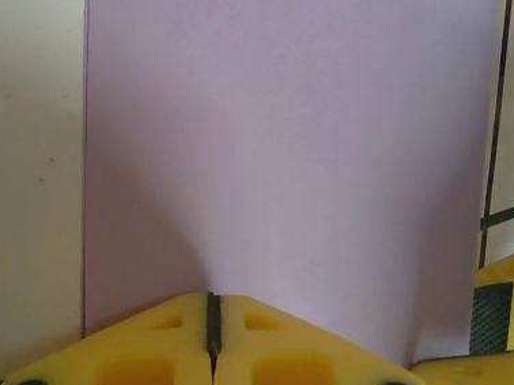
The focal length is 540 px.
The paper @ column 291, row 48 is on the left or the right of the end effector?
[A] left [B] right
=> B
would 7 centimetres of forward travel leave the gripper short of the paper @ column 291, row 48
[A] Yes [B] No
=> B
